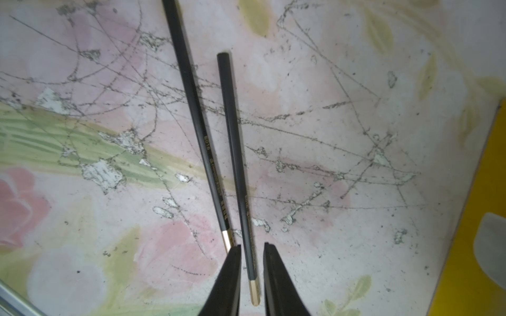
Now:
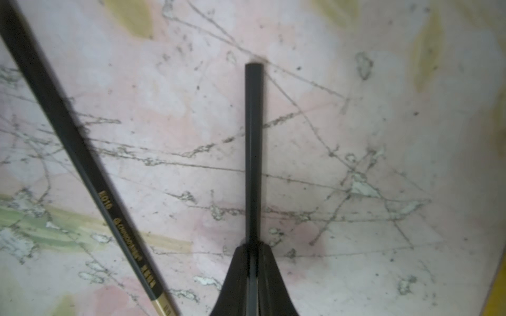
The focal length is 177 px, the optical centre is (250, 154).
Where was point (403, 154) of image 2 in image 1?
[407, 139]
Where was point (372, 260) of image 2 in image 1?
[380, 214]
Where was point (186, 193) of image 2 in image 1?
[261, 148]
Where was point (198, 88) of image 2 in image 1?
[288, 74]
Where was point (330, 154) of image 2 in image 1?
[364, 133]
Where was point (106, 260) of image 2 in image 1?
[181, 197]
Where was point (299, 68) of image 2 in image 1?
[354, 73]
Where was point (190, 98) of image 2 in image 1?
[281, 80]
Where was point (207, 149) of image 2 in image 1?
[284, 118]
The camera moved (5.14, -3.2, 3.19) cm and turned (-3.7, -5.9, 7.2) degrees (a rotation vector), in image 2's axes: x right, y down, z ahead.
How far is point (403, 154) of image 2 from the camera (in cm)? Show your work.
Same point in image 1: (407, 139)
Lens distortion: small
Corrected for the turn = (407, 139) rotated by (3.7, 5.9, -7.2) degrees = (441, 102)
Shift in y = 102 − 154 = -52 px
Pixels from centre = 102 − 154 = -52 px
Depth = (focal length × move down − pixels from centre × move ahead) ÷ shift = (177 × (-3.2) − (-52) × 3.19) ÷ (-52) = (-566.4 − (-165.88)) ÷ (-52) = -400.52 ÷ (-52) = 7.7 cm
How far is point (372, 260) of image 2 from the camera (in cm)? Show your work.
Same point in image 1: (380, 214)
Lens distortion: small, but non-square pixels can throw off triangulation
Estimated depth ≈ 9.4 cm
